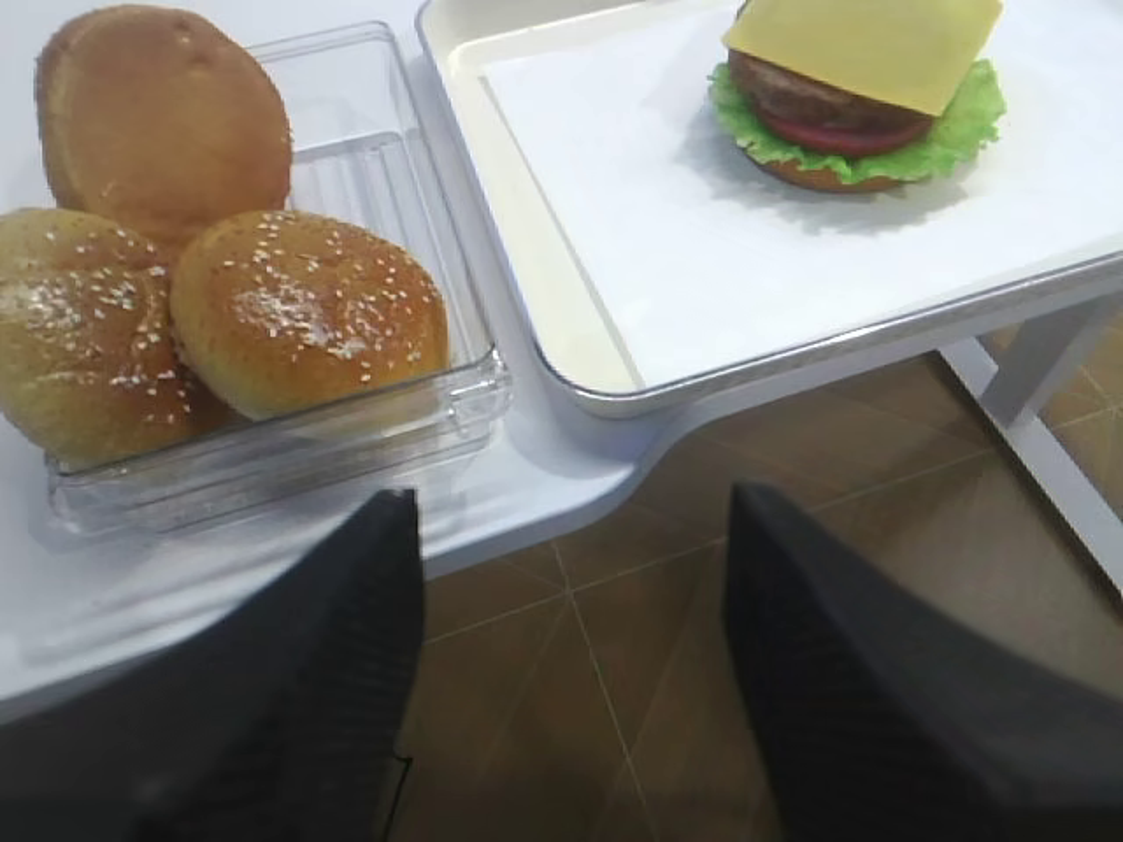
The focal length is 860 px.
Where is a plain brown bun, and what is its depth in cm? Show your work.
Location: (162, 118)
Opposite edges: (43, 142), (283, 107)
Apparent size = √((283 - 43)² + (142 - 107)²) = 243 px
Actual size ≈ 9.0 cm
Distance = focal length · actual size / apparent size = 860 · 9.0 / 243 = 31.9 cm
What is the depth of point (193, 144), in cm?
32.2
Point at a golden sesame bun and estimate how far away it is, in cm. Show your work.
Location: (95, 386)
Opposite edges: (42, 210), (131, 454)
Apparent size = √((131 - 42)² + (454 - 210)²) = 260 px
Actual size ≈ 7.9 cm
Distance = focal length · actual size / apparent size = 860 · 7.9 / 260 = 26.1 cm
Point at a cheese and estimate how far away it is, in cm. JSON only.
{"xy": [902, 53], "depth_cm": 33.8}
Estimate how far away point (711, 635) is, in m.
1.050
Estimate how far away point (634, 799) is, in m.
0.957
